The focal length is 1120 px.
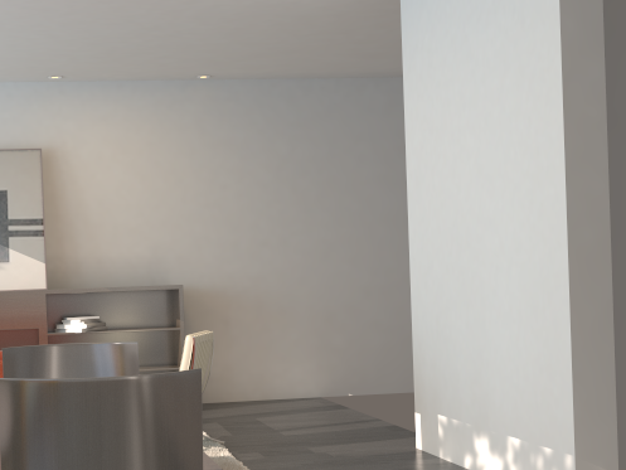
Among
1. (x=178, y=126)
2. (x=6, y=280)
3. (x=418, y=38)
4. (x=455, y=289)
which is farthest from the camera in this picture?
(x=178, y=126)

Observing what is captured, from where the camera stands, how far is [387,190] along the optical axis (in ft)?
37.2

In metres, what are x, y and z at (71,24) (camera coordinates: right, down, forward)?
(-1.82, -1.58, 8.34)

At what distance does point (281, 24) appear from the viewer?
28.8 ft

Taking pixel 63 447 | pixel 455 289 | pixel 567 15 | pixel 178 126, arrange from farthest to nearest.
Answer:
1. pixel 178 126
2. pixel 455 289
3. pixel 567 15
4. pixel 63 447

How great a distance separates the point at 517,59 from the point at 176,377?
3954 mm

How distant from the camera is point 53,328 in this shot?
10.3 metres

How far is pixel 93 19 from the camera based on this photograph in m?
8.22

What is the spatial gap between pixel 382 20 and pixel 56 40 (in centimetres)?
257

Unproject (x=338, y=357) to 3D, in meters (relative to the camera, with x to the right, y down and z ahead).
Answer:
(0.25, 1.21, 11.12)

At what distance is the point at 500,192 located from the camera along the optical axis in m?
6.23

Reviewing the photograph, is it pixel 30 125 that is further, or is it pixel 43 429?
pixel 30 125

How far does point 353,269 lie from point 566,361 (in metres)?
5.74

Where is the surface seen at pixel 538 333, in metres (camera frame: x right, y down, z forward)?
(1.13, 0.50, 5.81)

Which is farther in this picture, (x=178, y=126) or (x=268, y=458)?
(x=178, y=126)

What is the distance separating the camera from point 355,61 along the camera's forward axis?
34.2ft

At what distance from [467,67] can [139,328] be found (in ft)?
15.8

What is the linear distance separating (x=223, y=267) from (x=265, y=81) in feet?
6.15

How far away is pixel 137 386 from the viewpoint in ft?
7.95

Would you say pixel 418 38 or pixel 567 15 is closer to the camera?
pixel 567 15

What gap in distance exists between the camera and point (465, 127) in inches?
263

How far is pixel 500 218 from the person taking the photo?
20.5ft

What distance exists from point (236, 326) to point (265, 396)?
74 centimetres
